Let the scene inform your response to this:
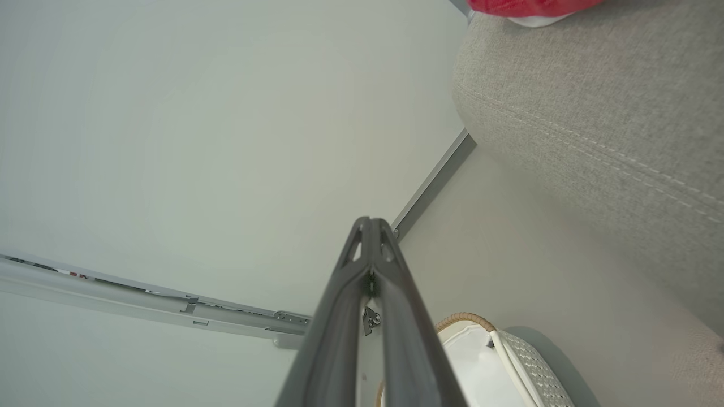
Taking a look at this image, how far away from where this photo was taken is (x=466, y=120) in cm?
34.3

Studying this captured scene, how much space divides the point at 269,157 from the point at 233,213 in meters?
0.177

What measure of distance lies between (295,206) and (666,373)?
27.11 inches

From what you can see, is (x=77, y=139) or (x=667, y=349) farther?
(x=77, y=139)

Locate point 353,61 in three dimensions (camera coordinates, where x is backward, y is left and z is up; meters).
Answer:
(-0.552, 0.018, 0.282)

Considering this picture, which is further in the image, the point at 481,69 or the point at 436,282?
the point at 436,282

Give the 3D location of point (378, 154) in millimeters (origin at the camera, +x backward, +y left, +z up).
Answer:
(-667, -39, 115)

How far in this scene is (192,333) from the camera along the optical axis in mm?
674

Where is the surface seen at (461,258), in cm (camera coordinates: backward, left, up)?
(-63.4, -22.7, -12.8)

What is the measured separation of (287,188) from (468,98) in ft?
1.559

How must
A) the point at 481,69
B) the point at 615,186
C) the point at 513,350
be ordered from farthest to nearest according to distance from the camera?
the point at 513,350 → the point at 481,69 → the point at 615,186

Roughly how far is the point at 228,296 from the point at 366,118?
64.9 cm

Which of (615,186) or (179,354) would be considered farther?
(179,354)

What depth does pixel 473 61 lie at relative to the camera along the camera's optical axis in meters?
0.295

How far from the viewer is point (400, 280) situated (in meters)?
0.076

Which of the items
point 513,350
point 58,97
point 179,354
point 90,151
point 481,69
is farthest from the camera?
point 179,354

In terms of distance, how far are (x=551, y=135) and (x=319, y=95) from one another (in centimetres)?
46.7

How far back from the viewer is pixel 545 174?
229mm

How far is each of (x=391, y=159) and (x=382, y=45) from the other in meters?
0.248

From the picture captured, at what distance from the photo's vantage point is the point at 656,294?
0.342 metres

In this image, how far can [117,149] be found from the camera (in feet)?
1.784

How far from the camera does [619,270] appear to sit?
38.4 centimetres

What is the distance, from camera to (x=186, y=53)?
490 millimetres
